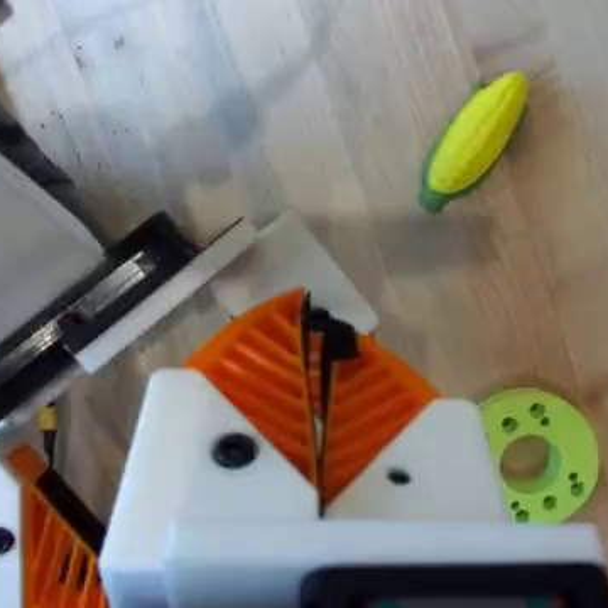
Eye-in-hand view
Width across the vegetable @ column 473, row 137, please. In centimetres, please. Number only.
3.4
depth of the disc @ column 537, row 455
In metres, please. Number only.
0.398
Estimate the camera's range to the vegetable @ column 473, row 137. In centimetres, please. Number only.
34.8
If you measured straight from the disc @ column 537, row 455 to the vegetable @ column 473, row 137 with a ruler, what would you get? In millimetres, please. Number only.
206
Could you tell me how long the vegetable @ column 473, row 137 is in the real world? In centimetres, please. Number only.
9.4
